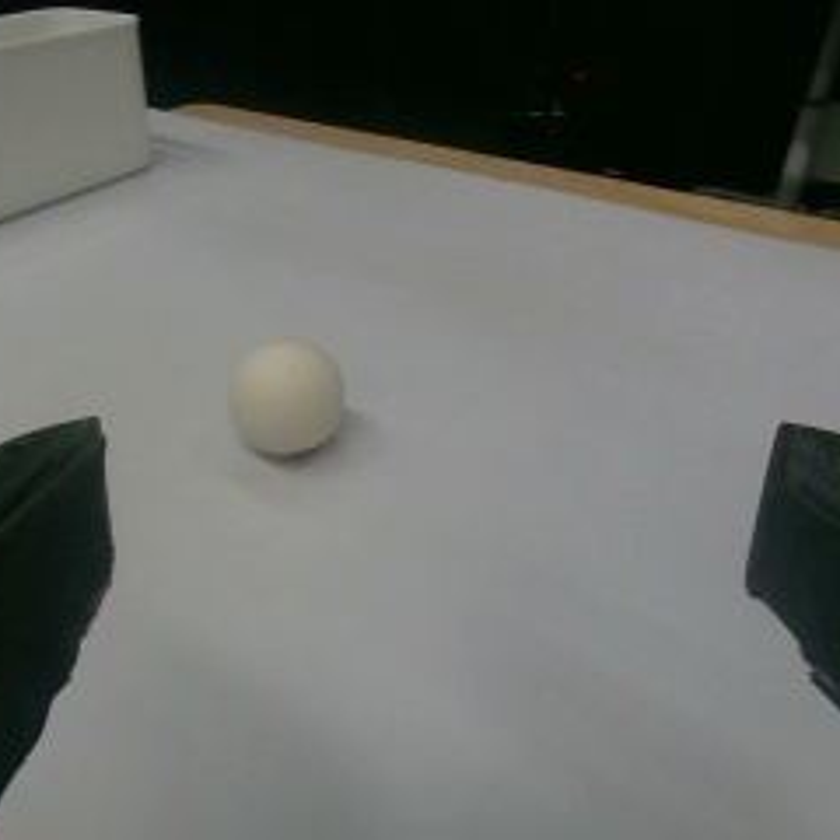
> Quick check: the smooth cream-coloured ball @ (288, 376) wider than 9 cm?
no
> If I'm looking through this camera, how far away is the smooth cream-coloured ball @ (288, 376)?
around 248 mm
